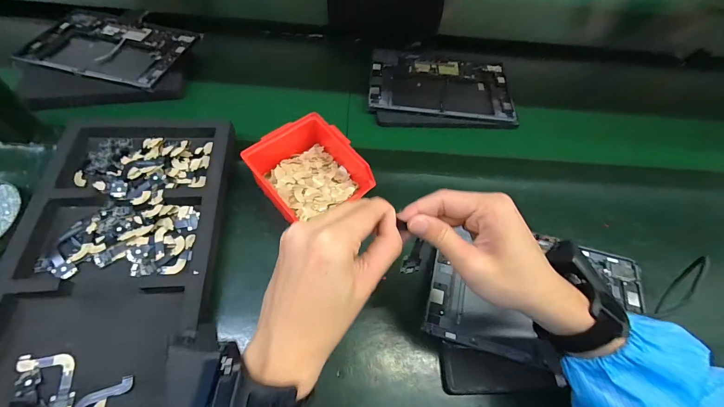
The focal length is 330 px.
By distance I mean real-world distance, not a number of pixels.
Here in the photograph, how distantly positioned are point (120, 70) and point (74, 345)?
17.04 inches

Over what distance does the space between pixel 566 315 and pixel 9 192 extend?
64.2 centimetres

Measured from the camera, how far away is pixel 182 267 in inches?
15.44

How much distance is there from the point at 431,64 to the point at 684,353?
542 mm

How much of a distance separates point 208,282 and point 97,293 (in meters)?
0.121

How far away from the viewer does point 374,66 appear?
0.616 meters

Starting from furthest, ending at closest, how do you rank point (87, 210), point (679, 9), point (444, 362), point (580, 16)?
point (580, 16), point (679, 9), point (87, 210), point (444, 362)

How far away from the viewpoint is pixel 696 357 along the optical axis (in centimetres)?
24.5

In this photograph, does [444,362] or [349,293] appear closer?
[349,293]

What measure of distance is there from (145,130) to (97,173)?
0.291 feet

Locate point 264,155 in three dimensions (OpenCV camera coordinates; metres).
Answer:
(-0.129, -0.063, 0.439)

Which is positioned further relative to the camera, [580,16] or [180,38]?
[580,16]

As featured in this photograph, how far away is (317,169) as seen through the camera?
1.530 feet

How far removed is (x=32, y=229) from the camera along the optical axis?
0.387 metres

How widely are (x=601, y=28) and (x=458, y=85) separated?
2.981ft

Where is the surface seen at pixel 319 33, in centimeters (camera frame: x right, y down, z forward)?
(-8.6, -34.9, 67.8)

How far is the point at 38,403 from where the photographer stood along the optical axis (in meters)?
0.316

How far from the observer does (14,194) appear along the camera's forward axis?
424mm

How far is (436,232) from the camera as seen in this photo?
26.8cm

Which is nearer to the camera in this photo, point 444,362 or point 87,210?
point 444,362

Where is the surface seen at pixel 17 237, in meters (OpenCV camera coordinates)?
(-0.394, 0.039, 0.378)

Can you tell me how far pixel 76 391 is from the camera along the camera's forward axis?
0.326 metres

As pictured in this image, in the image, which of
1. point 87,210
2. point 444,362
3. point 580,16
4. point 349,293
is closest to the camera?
point 349,293
